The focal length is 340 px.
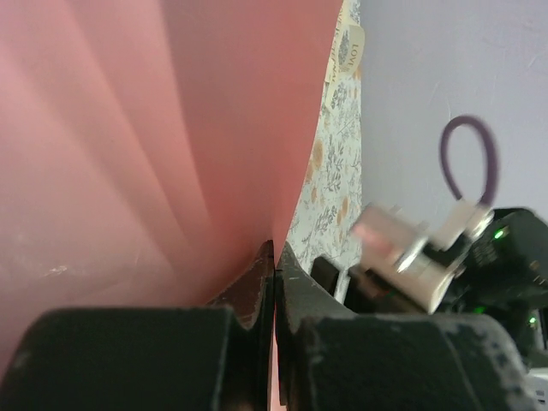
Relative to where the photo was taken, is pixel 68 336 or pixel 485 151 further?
pixel 485 151

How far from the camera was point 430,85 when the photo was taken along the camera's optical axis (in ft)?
2.137

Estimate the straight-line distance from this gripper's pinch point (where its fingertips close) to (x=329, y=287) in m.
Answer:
0.097

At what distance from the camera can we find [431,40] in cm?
62.2

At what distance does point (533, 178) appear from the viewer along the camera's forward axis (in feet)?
2.116

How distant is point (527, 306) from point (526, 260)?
56 millimetres

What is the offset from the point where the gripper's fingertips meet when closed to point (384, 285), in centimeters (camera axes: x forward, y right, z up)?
(7.6, 7.3, -3.4)

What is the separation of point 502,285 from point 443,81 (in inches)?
21.20

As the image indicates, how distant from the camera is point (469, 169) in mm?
685

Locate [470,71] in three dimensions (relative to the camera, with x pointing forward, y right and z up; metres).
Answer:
(0.618, 0.356, 0.251)

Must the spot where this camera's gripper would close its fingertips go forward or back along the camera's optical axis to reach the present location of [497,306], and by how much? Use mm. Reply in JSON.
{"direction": "forward", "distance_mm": 90}

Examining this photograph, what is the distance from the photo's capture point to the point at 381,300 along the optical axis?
0.219 metres

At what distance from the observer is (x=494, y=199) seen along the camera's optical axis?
0.689 m

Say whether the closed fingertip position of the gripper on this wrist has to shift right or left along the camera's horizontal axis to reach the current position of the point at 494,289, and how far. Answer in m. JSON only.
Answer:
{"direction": "right", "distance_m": 0.149}

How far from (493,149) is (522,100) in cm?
9.7

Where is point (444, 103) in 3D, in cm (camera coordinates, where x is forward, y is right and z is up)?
(65.5, 32.6, 20.3)

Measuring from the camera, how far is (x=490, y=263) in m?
0.225

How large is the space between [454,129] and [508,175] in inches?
5.55

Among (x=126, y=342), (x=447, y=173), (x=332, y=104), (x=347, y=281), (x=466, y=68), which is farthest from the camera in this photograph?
(x=447, y=173)

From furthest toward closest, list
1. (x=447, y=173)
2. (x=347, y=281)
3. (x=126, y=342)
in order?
(x=447, y=173) > (x=347, y=281) > (x=126, y=342)

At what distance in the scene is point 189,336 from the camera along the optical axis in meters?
0.032

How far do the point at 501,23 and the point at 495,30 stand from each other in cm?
1.2

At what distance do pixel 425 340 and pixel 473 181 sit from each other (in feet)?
2.523

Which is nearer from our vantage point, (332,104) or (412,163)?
(332,104)

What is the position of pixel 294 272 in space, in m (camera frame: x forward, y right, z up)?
(0.105, 0.005, -0.021)

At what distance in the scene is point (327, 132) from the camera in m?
0.483
